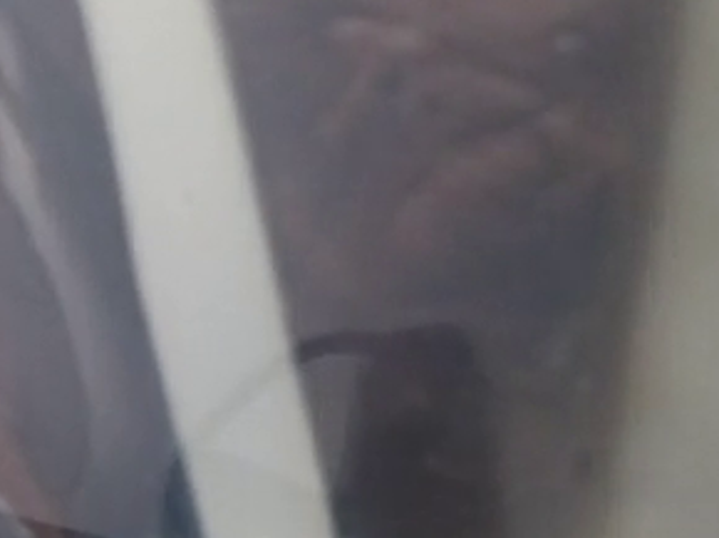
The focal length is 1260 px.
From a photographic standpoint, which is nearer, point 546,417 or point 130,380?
point 546,417

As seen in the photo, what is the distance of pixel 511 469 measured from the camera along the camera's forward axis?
0.328 feet

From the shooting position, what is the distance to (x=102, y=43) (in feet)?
0.458

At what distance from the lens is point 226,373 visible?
0.131m

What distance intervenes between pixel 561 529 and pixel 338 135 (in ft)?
0.126

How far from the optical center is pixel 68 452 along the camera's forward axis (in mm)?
168

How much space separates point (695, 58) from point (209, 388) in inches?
2.77

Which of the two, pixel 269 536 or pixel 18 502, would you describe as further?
pixel 18 502

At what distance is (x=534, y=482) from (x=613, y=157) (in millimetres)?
27

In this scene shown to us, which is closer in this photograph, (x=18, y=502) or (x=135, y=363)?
(x=135, y=363)

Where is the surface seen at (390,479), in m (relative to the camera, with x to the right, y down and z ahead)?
(0.003, 0.019, 0.112)

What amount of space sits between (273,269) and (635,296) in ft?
0.141

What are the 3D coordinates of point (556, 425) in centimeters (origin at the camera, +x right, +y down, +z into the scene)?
(1.5, 1.2, 9.5)

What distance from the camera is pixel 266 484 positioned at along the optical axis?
0.128m

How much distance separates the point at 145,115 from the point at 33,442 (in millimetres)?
64

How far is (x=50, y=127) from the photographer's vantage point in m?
0.154

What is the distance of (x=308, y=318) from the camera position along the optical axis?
118mm

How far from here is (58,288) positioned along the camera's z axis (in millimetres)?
161

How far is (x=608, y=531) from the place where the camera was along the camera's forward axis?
9.3 cm

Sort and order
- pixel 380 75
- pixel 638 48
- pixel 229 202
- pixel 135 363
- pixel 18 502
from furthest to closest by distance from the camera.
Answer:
pixel 18 502, pixel 135 363, pixel 229 202, pixel 380 75, pixel 638 48

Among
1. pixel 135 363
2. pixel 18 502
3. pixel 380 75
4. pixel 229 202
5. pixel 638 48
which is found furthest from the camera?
pixel 18 502

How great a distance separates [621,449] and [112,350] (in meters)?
0.077

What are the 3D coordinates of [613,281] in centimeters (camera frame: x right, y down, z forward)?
(1.8, 0.1, 8.9)
